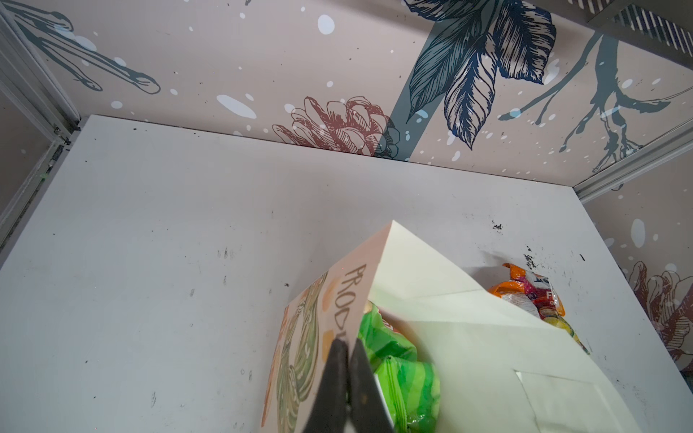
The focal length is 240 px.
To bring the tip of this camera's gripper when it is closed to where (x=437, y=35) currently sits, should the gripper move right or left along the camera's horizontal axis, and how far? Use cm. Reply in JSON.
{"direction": "right", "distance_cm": 14.0}

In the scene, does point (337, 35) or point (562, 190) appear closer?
point (337, 35)

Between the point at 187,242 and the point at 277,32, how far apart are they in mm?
306

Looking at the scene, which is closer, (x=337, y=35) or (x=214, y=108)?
(x=337, y=35)

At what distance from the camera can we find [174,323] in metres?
0.302

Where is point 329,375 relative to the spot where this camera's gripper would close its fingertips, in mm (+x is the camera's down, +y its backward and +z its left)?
(-4, 20, 4)

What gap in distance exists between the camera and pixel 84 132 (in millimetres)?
380

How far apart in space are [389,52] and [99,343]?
0.519 metres

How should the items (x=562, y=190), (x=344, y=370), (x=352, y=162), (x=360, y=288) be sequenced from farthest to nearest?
(x=562, y=190), (x=352, y=162), (x=360, y=288), (x=344, y=370)

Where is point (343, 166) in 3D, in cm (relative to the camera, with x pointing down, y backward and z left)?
(-8.6, -49.7, 0.4)

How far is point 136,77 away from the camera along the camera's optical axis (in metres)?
0.373

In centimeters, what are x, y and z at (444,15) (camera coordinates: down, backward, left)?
(-25.8, -34.4, -14.0)

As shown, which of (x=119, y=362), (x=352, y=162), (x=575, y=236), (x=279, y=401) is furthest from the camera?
(x=575, y=236)

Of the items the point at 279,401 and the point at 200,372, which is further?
the point at 200,372

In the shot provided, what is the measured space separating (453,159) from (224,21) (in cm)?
51.2

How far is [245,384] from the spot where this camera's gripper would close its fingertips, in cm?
27.4

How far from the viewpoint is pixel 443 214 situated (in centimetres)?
51.2

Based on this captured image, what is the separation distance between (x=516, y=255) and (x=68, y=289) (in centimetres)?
72.5

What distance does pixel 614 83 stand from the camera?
0.450 meters

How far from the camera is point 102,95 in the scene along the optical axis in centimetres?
38.9

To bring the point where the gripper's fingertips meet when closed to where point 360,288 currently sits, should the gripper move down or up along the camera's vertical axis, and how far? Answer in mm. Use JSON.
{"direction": "up", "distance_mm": 21}

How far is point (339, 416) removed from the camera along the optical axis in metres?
0.061

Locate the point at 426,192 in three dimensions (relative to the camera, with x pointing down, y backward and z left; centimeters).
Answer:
(-3.9, -52.9, -17.6)

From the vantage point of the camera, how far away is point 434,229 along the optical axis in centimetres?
48.6

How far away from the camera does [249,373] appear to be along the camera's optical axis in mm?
300

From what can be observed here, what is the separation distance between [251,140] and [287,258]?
9.02 inches

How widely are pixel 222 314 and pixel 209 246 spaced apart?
3.65 inches
